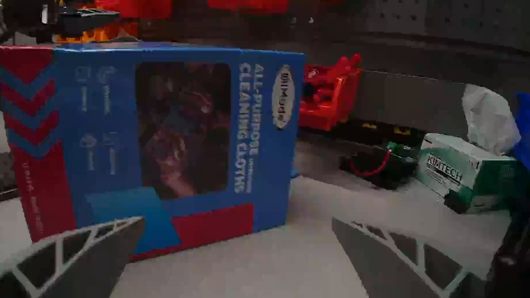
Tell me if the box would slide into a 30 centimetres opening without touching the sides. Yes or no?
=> Yes
